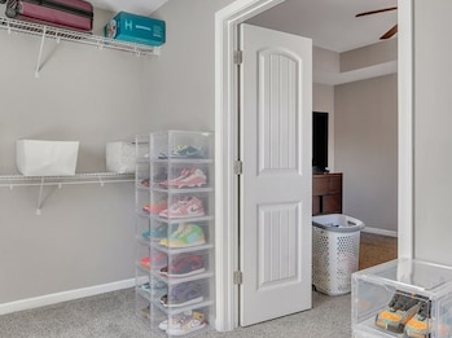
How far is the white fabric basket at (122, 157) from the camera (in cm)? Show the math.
Endpoints: (120, 141), (120, 174)
True size ~ 25.9 cm
Size in pixels = 174 - 141 = 33 px
Focal length ~ 370 px
Distance from the camera = focal length * true size / size in pixels = 370 * 25.9 / 33 = 290.4 cm
